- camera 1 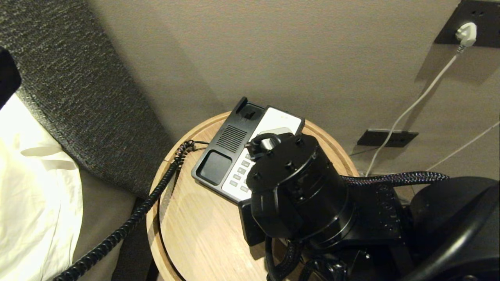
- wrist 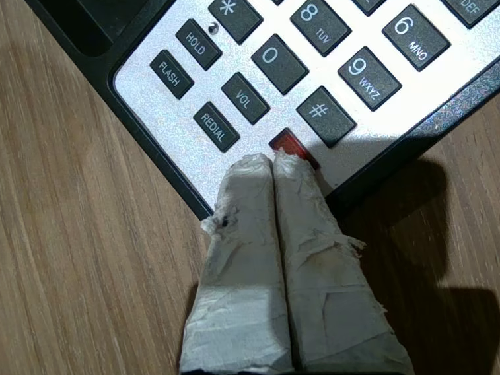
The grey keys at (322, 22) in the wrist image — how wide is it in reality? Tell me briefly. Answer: Looks like 0.4 inches.
